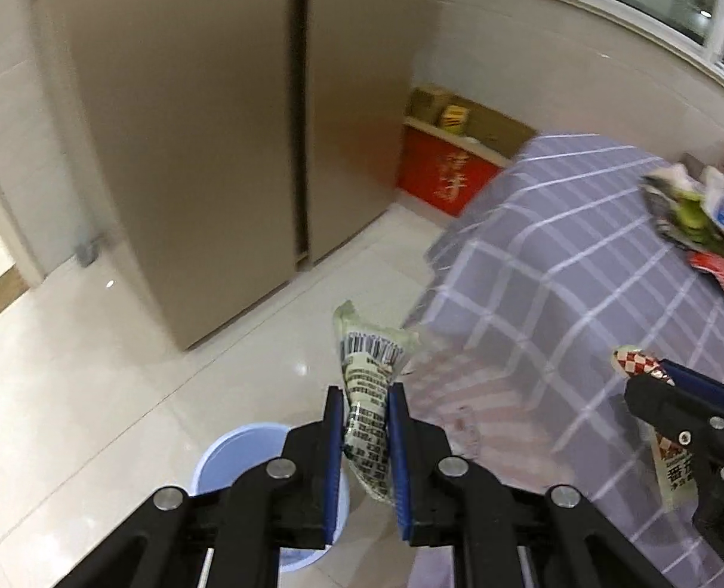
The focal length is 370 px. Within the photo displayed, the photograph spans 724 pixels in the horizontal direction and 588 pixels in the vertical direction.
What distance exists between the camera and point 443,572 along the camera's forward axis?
1.049ft

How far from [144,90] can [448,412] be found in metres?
0.632

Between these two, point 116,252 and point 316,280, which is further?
point 316,280

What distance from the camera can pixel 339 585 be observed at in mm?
572

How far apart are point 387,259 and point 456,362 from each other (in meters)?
0.911

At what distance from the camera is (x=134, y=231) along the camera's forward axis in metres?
0.581

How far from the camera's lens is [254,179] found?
0.755 metres

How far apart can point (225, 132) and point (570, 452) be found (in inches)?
28.11

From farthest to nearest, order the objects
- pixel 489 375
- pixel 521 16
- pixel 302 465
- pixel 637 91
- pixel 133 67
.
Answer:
pixel 521 16
pixel 637 91
pixel 133 67
pixel 489 375
pixel 302 465

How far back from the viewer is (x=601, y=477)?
0.394 ft

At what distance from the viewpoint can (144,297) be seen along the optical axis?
817mm

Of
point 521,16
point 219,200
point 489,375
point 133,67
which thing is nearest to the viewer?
point 489,375

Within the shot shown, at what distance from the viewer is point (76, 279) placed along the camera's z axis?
40.58 inches

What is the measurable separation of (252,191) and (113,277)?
2.265 ft

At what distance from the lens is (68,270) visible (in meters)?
1.055

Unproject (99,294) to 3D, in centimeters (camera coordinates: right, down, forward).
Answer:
(-87.4, -0.7, 99.9)

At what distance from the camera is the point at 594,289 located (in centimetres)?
17.9

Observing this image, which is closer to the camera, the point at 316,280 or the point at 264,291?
the point at 264,291

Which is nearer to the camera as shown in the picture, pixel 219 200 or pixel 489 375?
pixel 489 375

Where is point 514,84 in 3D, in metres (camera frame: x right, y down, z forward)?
(0.554, -0.768, 1.097)

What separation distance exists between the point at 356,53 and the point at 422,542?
918mm

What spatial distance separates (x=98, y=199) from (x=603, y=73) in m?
1.467

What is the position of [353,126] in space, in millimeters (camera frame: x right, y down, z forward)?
(-22, -442, 900)
